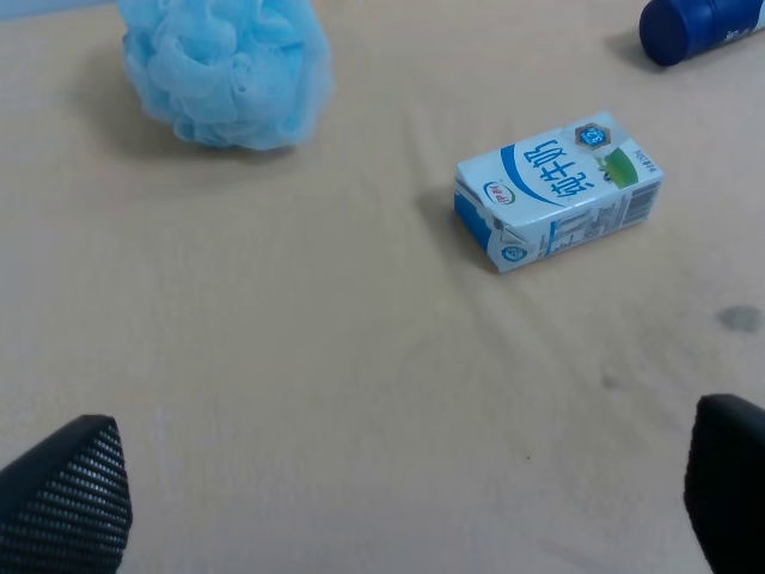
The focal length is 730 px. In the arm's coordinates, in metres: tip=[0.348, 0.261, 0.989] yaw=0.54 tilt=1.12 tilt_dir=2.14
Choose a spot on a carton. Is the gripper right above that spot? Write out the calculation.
Carton: pixel (556, 191)
Spot straight below the gripper: below the picture
Offset right in the picture ~ 0.090 m
Offset up in the picture ~ 0.264 m
Picture right, in the arm's axes = (cos(yaw), sin(yaw)) = (cos(0.54), sin(0.54)) = (0.858, 0.514)
Picture up, in the arm's axes = (-sin(yaw), cos(yaw)) = (-0.514, 0.858)
Move = offset right * picture right + offset up * picture up = 0.090 * (0.858, 0.514) + 0.264 * (-0.514, 0.858) = (-0.058, 0.273) m
Goal = tip + move = (0.348, 0.261) + (-0.058, 0.273) = (0.290, 0.534) m
Length of the move = sqrt((-0.058)**2 + 0.273**2) = 0.279 m
Lined up (within 0.02 m)? 0.279 >= 0.02, so no
